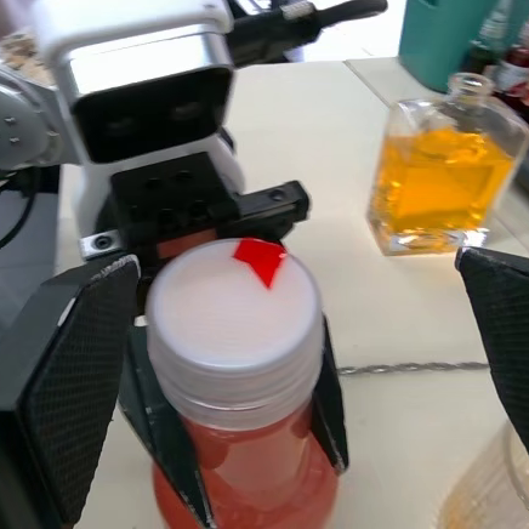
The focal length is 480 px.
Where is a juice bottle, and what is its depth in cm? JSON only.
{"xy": [235, 328], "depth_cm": 10.1}
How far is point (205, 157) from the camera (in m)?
0.156
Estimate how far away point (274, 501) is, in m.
0.131
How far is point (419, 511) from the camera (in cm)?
24.6
